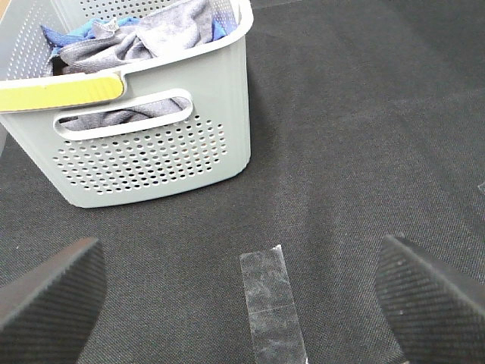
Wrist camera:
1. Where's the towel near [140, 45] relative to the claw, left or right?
Left
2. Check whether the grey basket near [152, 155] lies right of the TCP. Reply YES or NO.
NO
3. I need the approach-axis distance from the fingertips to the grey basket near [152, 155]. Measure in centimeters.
Around 26.3 centimeters
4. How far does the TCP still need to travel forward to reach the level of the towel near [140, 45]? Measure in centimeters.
Around 40.0 centimeters
